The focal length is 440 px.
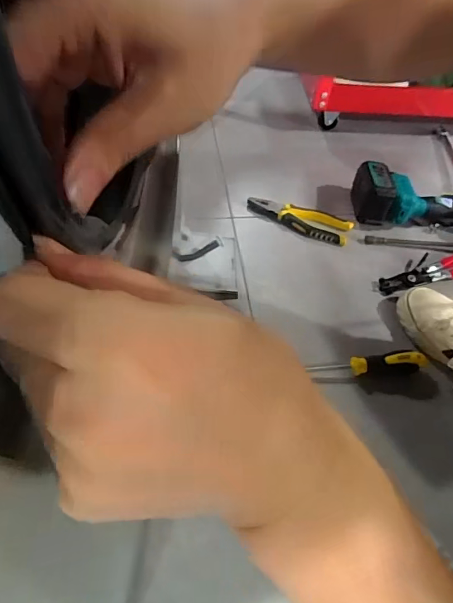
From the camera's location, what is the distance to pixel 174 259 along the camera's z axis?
63.9 centimetres

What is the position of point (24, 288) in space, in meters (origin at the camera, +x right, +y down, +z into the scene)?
(-0.054, -0.004, 0.117)

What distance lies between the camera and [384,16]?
0.763 ft

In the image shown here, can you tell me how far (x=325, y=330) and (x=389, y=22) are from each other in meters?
0.43

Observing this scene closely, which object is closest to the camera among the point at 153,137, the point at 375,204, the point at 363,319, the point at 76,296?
the point at 76,296

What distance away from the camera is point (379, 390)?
56.0 centimetres

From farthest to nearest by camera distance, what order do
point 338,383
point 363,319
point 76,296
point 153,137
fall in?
point 363,319, point 338,383, point 153,137, point 76,296

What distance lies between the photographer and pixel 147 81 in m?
0.16

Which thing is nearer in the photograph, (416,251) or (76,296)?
(76,296)

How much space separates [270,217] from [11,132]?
638 millimetres

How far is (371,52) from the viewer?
25.3 cm

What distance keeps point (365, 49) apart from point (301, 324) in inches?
16.24

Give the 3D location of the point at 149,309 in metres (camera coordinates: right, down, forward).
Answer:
(-0.021, 0.002, 0.117)

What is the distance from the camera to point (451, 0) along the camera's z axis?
0.806 feet

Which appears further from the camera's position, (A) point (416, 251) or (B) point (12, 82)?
(A) point (416, 251)

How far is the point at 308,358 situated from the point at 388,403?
0.371 feet

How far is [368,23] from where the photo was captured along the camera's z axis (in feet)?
0.76

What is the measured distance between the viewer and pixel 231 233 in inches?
28.47

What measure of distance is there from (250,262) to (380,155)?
1.431 feet

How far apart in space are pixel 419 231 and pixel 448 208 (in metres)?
0.06

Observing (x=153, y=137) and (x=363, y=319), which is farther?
(x=363, y=319)

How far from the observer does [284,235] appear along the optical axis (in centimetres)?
73.2

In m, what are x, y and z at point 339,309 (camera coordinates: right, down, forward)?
(0.167, 0.012, 0.643)
